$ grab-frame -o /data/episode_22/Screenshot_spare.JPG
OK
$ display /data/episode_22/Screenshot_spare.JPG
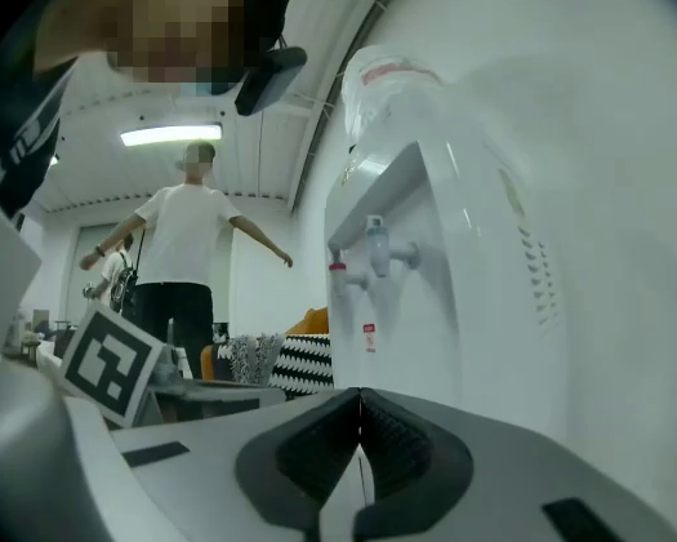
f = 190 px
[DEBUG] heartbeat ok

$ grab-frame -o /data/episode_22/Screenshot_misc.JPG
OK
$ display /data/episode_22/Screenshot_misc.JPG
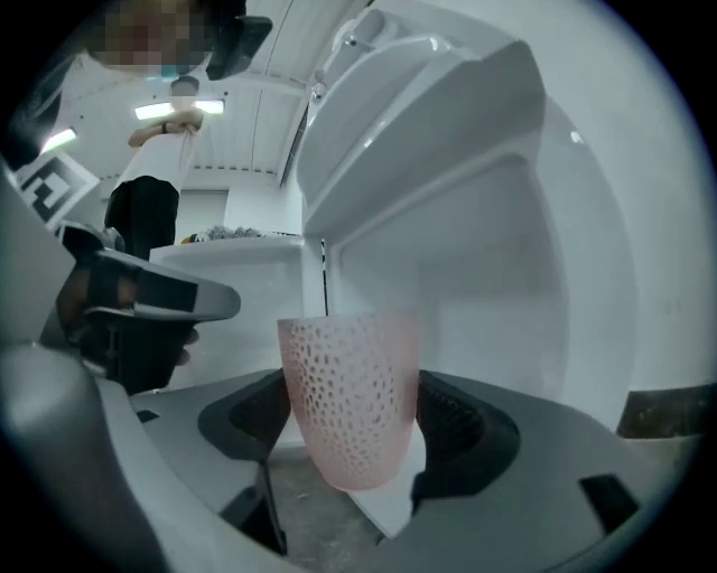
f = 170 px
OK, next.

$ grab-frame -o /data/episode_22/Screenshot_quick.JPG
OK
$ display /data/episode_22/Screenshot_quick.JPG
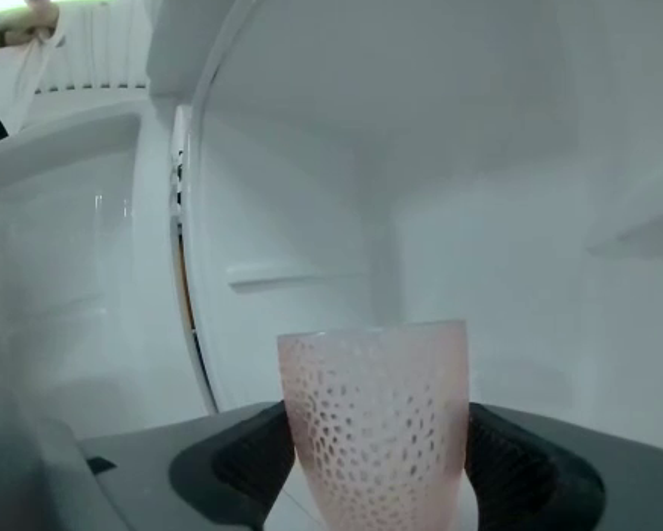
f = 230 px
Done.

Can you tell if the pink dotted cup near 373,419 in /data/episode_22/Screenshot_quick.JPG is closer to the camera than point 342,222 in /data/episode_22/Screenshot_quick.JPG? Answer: yes
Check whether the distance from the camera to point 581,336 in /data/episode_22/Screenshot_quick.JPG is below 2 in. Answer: no
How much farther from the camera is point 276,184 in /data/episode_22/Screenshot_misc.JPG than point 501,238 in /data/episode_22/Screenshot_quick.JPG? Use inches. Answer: 105.7 in
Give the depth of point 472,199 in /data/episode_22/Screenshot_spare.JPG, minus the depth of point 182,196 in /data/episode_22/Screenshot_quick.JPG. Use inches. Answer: -2.1 in
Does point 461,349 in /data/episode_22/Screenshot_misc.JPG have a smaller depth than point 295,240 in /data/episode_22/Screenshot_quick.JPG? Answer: no
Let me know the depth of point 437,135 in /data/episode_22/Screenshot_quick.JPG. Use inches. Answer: approx. 6.6 in
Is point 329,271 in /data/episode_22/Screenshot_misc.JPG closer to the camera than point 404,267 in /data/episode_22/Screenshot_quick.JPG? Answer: no
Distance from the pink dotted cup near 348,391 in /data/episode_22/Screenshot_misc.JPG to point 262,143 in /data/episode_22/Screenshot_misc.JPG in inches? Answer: approx. 135.6 in
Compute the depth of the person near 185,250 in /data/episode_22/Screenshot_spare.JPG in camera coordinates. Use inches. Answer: approx. 35.6 in
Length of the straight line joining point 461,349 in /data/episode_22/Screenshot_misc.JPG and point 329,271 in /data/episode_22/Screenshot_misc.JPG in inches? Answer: approx. 9.5 in
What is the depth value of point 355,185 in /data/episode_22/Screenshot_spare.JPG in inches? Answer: approx. 10.5 in
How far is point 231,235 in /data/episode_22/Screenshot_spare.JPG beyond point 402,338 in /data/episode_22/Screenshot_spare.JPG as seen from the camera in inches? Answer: approx. 120.2 in
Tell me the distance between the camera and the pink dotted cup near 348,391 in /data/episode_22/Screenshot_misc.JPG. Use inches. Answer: approx. 2.5 in
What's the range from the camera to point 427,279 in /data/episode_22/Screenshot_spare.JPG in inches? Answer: approx. 7.0 in
